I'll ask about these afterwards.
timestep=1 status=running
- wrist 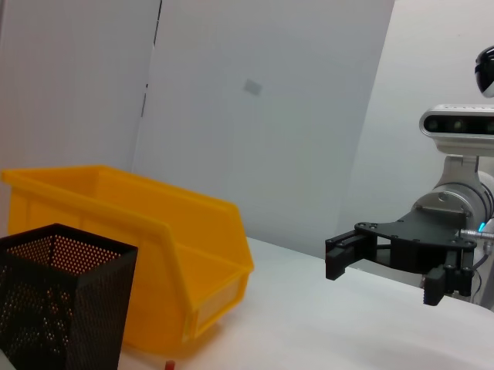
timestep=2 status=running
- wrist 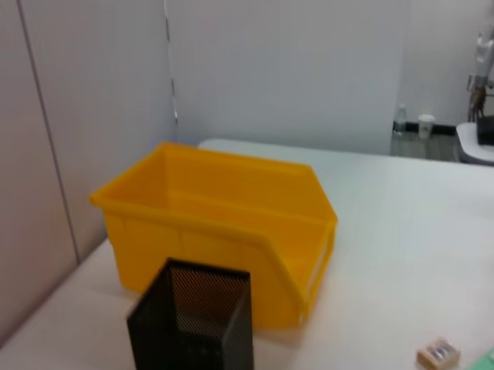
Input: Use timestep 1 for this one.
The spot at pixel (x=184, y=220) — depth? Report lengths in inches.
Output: 20.2 inches.
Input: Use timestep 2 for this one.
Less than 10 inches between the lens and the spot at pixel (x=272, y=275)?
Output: Nope.
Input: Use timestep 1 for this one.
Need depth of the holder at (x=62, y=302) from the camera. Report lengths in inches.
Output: 11.1 inches.
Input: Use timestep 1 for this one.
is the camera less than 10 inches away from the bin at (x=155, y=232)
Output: Nope.
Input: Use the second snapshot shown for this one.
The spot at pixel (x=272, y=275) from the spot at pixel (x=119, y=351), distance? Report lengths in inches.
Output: 6.4 inches.
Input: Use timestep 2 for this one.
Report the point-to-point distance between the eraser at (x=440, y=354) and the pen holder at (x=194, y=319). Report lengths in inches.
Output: 8.5 inches.
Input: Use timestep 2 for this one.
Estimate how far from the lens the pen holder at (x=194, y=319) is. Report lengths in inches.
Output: 15.9 inches.
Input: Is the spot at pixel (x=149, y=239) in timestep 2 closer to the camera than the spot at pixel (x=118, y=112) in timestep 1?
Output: Yep.
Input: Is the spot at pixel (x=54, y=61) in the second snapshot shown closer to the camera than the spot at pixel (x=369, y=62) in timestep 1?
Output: Yep.
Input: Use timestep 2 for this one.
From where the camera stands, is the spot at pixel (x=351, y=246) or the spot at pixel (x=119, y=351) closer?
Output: The spot at pixel (x=119, y=351).
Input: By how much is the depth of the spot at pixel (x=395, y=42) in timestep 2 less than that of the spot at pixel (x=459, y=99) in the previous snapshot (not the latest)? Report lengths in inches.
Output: 68.0 inches.
